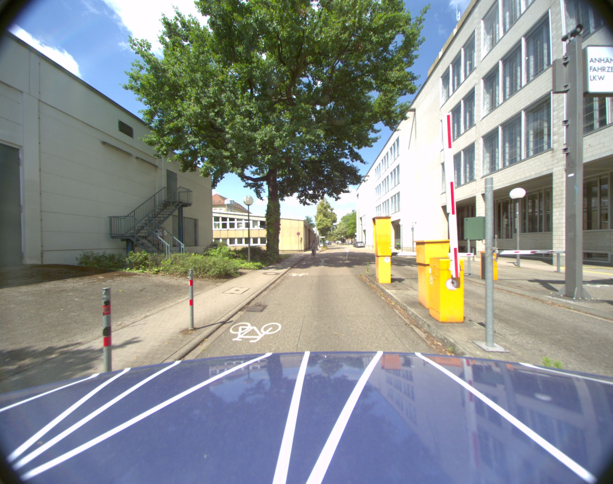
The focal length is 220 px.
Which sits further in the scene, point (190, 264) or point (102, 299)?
point (190, 264)

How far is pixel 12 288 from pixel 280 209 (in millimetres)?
11613

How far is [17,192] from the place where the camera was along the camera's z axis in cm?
756

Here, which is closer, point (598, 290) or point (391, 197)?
point (598, 290)

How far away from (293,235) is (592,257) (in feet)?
90.1

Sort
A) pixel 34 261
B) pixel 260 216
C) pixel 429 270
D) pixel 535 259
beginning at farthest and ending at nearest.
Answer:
1. pixel 260 216
2. pixel 535 259
3. pixel 34 261
4. pixel 429 270

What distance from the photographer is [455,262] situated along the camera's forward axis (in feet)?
10.7

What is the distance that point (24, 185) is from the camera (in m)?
7.69

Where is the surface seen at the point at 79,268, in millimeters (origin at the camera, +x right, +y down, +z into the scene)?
(-9248, 958, 8712)

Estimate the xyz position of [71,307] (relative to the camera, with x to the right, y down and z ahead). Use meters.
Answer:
(-5.15, 1.37, 4.69)

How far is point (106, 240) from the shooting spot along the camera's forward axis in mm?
10617

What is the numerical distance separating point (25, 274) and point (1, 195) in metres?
2.97

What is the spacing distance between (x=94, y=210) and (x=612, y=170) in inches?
985

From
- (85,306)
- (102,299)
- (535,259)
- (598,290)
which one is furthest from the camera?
(535,259)

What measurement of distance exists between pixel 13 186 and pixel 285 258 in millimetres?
14888

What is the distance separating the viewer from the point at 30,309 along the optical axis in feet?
14.4

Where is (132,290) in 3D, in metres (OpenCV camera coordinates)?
(-5.01, 1.32, 6.16)

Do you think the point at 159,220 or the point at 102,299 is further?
the point at 159,220

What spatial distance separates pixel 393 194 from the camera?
36.0 meters

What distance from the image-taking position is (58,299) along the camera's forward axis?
5.06 meters

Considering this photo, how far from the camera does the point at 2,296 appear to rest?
4.85 m

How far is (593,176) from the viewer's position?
37.9ft

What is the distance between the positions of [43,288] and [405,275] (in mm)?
11476
